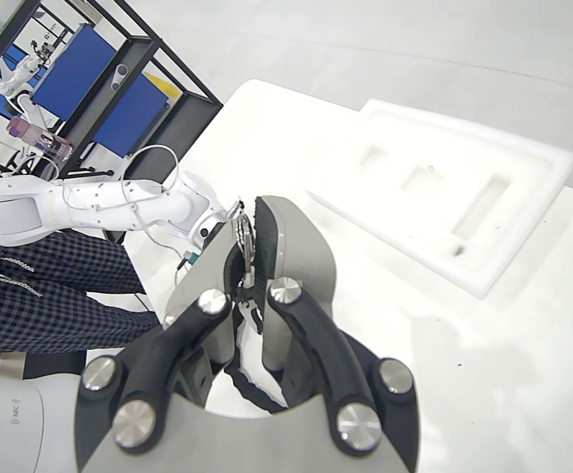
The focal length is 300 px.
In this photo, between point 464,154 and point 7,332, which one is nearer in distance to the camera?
point 464,154

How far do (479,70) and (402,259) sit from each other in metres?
1.180

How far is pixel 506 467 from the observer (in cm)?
32.1

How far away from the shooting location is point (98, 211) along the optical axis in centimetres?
44.9

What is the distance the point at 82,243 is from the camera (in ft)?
2.978

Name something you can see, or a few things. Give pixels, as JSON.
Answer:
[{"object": "key ring", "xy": [243, 235]}]

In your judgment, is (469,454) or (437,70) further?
(437,70)

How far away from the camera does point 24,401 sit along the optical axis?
0.385 m

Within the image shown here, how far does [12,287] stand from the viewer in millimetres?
707

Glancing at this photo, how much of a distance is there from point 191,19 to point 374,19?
7.694 ft

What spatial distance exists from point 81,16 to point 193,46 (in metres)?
3.153

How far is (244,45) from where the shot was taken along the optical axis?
2163 millimetres

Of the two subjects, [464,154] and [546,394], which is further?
[464,154]

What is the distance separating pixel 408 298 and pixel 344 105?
126.8 cm

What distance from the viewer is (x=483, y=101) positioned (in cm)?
112.8

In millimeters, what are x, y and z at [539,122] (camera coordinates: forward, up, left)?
(1005, 383, -857)

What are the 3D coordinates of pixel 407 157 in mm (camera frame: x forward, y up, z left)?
(464, 123, -183)

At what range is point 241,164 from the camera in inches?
27.37
